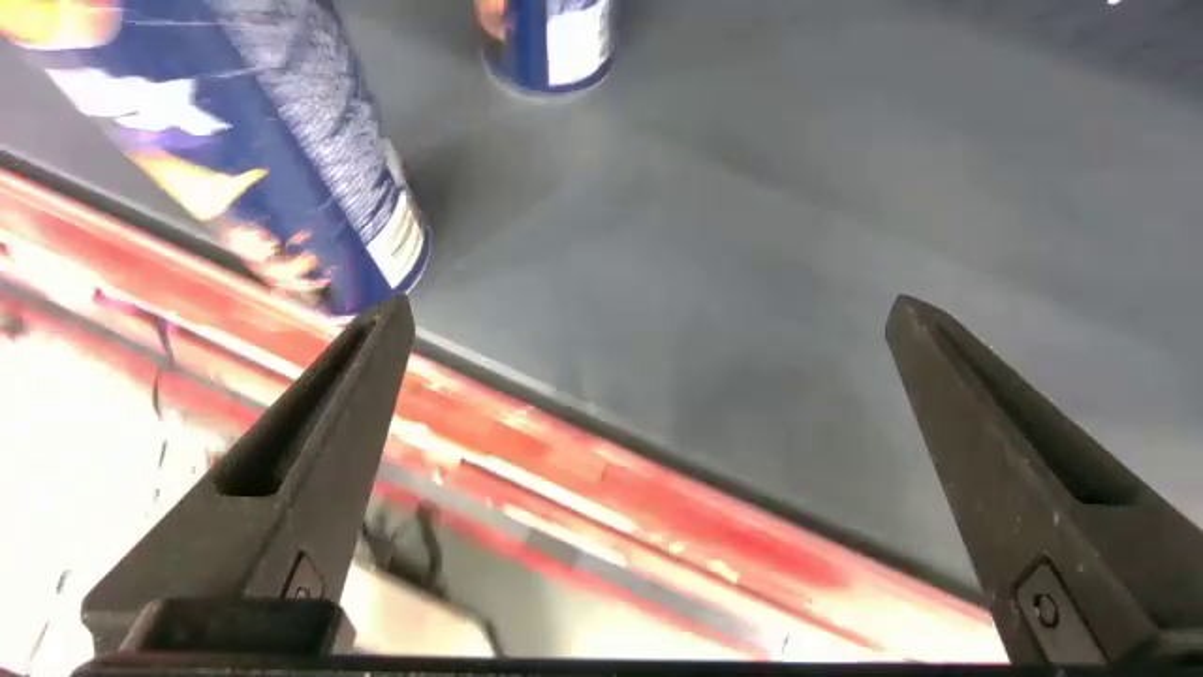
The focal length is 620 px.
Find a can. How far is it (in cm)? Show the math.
Pixel: (549, 46)
Opposite edges: (485, 47), (611, 47)
Apparent span = 611 - 485 = 126 px
True span ≈ 6.1 cm
Depth = focal length * true span / apparent span = 620 * 6.1 / 126 = 30.0 cm
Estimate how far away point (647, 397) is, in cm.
25.6
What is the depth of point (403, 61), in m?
0.32
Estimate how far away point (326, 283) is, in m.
0.22
